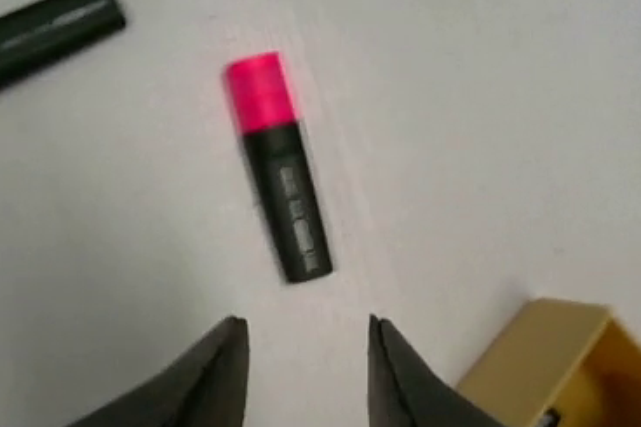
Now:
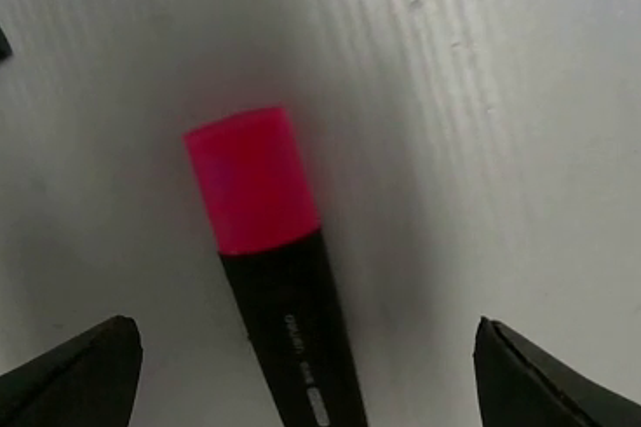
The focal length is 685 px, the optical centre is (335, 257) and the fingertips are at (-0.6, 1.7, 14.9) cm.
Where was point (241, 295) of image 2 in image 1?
[253, 163]
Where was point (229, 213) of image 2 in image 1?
[249, 106]
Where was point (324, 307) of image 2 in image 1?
[304, 167]
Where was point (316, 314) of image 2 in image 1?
[299, 170]
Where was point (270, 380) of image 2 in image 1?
[272, 219]
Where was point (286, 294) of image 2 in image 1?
[280, 160]
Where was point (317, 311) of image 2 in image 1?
[300, 168]
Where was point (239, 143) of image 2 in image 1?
[254, 67]
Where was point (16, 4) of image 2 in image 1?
[137, 0]
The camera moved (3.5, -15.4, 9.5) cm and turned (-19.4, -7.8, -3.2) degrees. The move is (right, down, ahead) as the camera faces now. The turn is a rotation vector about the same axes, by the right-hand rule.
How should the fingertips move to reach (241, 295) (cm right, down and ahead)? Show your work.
In image 1: (253, 163)
Lens distortion: small
Corrected for the turn = (253, 163) rotated by (19.4, 7.8, 3.2) degrees = (357, -96)
Parallax in y = -96 - 295 = -391 px
Pixels from centre = -96 - 257 = -353 px
Depth = (focal length * move down - pixels from centre * move ahead) / parallax = (685 * (-15.4) - (-353) * 9.5) / (-391) = (-10549 - (-3353.5)) / (-391) = -7195.5 / (-391) = 18.4 cm
Right of the camera = (x - centre x) * depth / focal length = (241 - 335) * 18.4 / 685 = -2.5 cm
Down from the camera = (y - centre y) * depth / focal length = (295 - 257) * 18.4 / 685 = 1.0 cm
Offset = (right, down, depth) - fingertips = (-2.5, 1.0, 18.4) - (-0.6, 1.7, 14.9) = (-1.9, -0.7, 3.5) cm
Between the fingers? no
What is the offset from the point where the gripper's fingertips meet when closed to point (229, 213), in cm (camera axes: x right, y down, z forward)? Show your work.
In image 1: (249, 106)
Lens distortion: small
Corrected for the turn = (249, 106) rotated by (19.4, 7.8, 3.2) degrees = (355, -169)
Parallax in y = -169 - 213 = -382 px
Pixels from centre = -169 - 257 = -426 px
Depth = (focal length * move down - pixels from centre * move ahead) / parallax = (685 * (-15.4) - (-426) * 9.5) / (-382) = (-10549 - (-4047)) / (-382) = -6502 / (-382) = 17.0 cm
Right of the camera = (x - centre x) * depth / focal length = (229 - 335) * 17.0 / 685 = -2.6 cm
Down from the camera = (y - centre y) * depth / focal length = (213 - 257) * 17.0 / 685 = -1.1 cm
Offset = (right, down, depth) - fingertips = (-2.6, -1.1, 17.0) - (-0.6, 1.7, 14.9) = (-2.0, -2.8, 2.1) cm
Between the fingers? no
